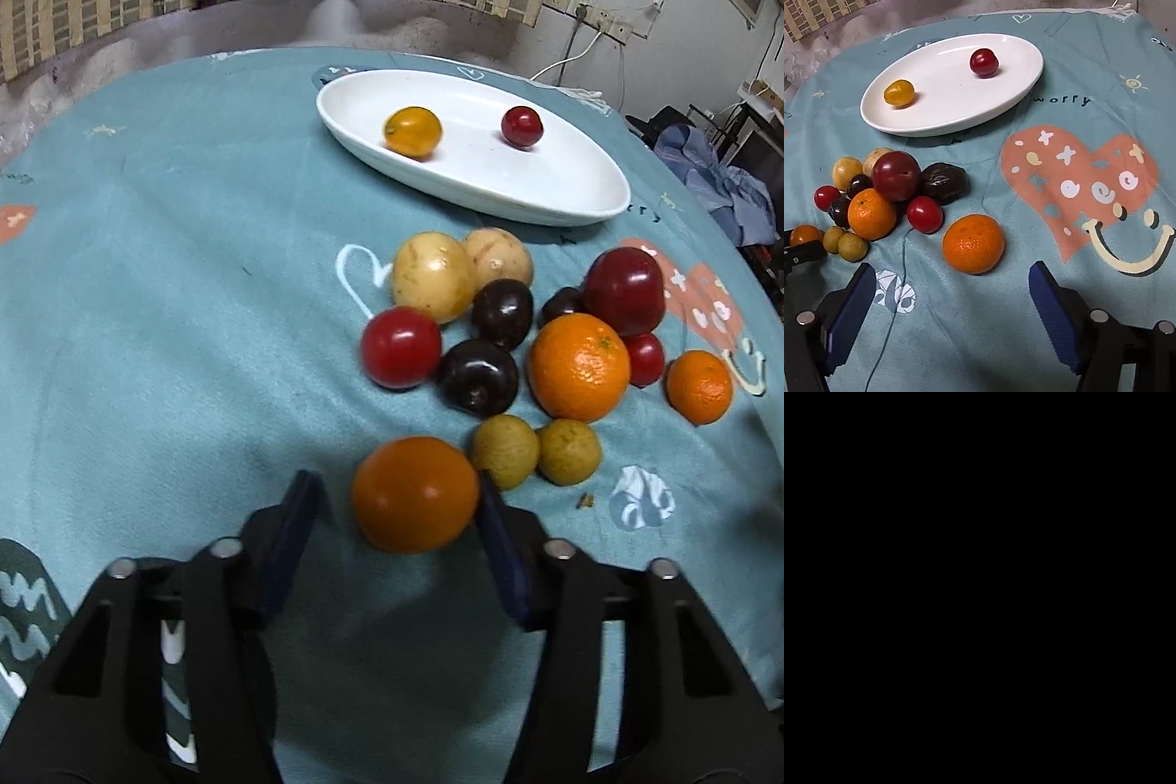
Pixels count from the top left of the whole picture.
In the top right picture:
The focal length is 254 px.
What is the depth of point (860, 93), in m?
0.412
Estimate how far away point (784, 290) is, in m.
0.225
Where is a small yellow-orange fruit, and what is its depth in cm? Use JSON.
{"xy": [899, 93], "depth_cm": 31.7}
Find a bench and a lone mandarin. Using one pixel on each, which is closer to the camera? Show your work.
Bench: pixel (1143, 302), depth ≈ 12.9 cm
Lone mandarin: pixel (974, 244), depth ≈ 16.7 cm
Compare the depths: 12.9 < 16.7
Closer: bench
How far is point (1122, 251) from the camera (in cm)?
15.5
